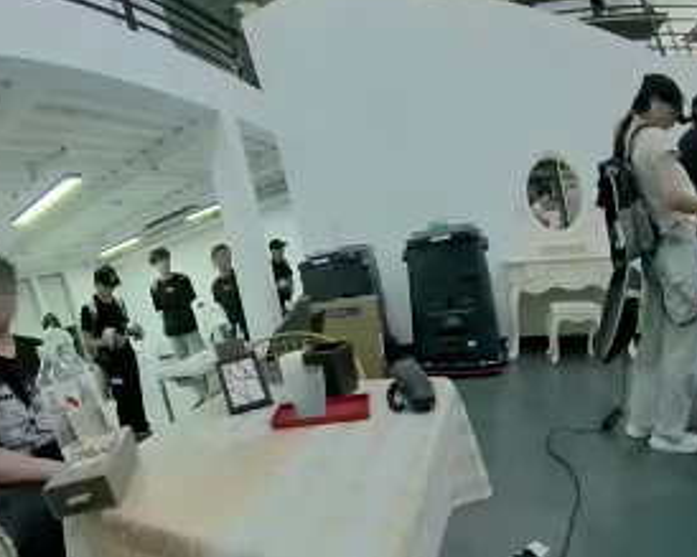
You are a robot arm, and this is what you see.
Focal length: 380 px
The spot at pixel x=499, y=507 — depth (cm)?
I'd say 133.1 cm.
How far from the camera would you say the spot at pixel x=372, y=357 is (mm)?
The depth is 2817 mm.
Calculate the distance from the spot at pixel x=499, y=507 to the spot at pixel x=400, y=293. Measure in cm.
Roughly 228.8 cm in a straight line.
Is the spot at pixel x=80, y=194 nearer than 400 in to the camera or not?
Yes.
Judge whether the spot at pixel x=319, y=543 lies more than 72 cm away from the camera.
No.
